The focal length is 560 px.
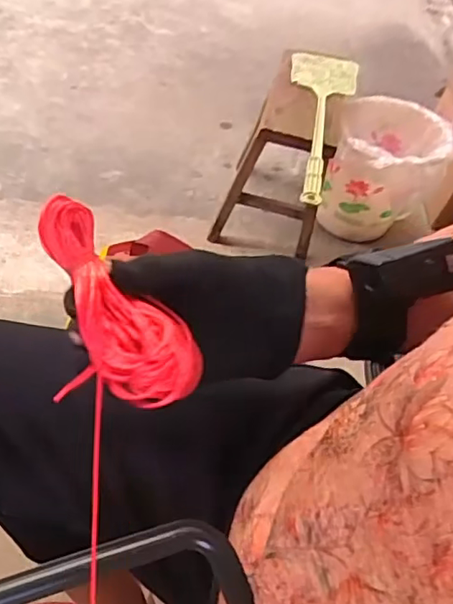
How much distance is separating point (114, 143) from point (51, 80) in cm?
29.1

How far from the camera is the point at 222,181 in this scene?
143.4 cm

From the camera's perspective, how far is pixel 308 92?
1.163 meters

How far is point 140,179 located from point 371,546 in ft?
4.138

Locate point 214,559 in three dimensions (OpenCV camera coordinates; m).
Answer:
(-0.007, 0.141, 0.299)

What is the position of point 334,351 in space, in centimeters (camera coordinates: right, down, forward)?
(7.0, 3.7, 41.4)

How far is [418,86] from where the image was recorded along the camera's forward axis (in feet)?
6.194

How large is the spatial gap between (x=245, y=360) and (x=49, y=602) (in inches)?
21.45

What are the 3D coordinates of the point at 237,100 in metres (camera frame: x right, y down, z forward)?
(0.010, -0.525, 1.614)

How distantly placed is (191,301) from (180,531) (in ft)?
0.452

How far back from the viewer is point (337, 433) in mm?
293

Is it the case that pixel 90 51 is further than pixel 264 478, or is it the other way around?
pixel 90 51

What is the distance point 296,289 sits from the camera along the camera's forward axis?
1.207 feet

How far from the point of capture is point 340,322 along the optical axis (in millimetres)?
403

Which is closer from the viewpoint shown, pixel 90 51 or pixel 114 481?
pixel 114 481

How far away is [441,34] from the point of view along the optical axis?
6.541ft

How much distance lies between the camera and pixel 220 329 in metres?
0.367

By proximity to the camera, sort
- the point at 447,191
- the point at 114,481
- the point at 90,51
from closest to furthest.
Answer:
the point at 114,481, the point at 447,191, the point at 90,51

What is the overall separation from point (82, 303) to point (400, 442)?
0.185 meters

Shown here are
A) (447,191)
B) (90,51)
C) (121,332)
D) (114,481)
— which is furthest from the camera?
(90,51)

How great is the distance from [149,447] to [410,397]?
0.741 feet

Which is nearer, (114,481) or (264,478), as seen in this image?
(264,478)

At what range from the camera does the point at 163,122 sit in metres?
1.561
